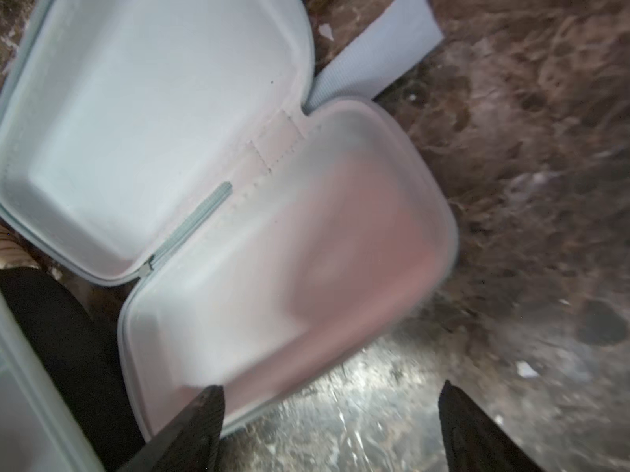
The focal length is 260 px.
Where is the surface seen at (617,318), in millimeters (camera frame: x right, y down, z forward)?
(113, 29, 91)

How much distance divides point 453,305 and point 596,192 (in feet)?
0.209

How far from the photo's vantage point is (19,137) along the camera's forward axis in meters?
0.127

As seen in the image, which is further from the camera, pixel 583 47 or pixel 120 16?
pixel 120 16

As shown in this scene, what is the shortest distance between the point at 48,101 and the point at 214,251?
9.1cm

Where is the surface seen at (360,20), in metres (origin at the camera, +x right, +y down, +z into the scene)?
(0.020, -0.085, 0.114)

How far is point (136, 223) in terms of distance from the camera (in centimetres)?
15.5

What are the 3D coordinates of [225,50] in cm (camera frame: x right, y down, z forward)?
(-3.9, -7.6, 12.1)

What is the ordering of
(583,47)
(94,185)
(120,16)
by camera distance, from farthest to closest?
(94,185), (120,16), (583,47)

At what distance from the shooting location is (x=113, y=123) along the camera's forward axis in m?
0.133

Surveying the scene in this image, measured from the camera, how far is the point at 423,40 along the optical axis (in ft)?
0.321

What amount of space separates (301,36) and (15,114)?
0.407 ft

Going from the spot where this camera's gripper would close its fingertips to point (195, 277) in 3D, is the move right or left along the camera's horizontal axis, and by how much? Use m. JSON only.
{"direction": "left", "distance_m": 0.074}

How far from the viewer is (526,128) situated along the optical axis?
96 mm

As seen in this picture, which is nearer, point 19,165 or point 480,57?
point 480,57

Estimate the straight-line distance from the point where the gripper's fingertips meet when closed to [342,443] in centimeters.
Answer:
7.0

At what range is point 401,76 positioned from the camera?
0.104m

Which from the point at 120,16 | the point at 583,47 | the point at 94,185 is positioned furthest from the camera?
the point at 94,185

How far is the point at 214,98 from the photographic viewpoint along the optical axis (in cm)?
12.8

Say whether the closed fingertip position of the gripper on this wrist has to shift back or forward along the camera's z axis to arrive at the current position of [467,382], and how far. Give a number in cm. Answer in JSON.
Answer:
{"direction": "forward", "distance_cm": 1.9}

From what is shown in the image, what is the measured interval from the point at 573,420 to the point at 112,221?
0.237 metres

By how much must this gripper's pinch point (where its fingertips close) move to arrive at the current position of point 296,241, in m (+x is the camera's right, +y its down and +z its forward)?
(-0.015, -0.050, 0.037)

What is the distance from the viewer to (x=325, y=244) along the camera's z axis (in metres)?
0.126

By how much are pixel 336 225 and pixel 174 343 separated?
0.116 m

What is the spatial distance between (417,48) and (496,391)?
13.5 cm

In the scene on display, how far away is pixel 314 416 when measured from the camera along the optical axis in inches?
5.67

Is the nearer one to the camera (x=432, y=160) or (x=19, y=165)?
(x=432, y=160)
